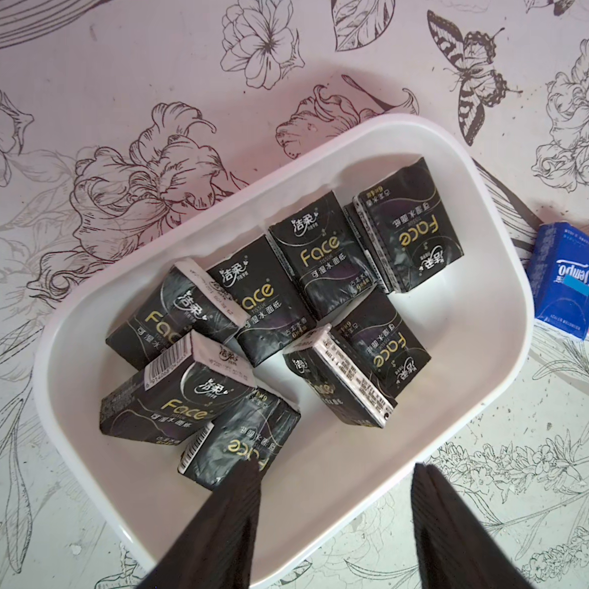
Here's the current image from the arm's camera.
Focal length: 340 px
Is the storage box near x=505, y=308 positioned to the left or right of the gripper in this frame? Right.
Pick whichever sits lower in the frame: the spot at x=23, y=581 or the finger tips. The spot at x=23, y=581.
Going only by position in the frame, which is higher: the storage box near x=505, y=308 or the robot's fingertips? The storage box near x=505, y=308.
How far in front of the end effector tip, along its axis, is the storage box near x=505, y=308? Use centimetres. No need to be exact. 12 centimeters.
